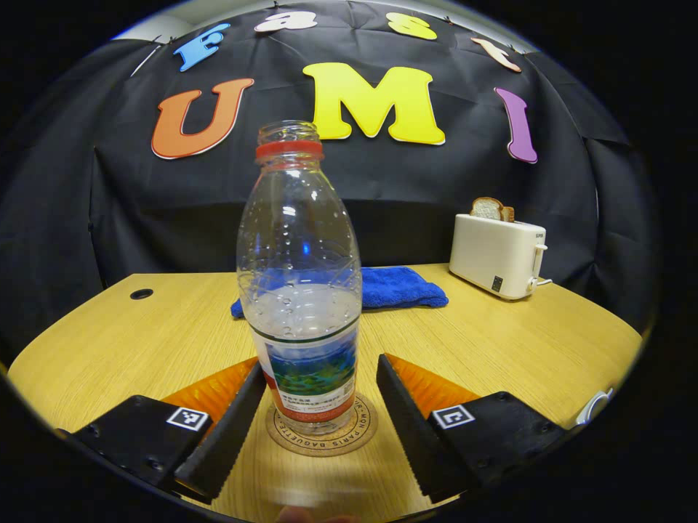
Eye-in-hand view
**Question:** Camera-to-round coaster at (x=363, y=428) range, in metres?
**Answer:** Maybe 0.131 meters.

**Question:** Locate the table with one point.
**Answer:** (x=151, y=342)

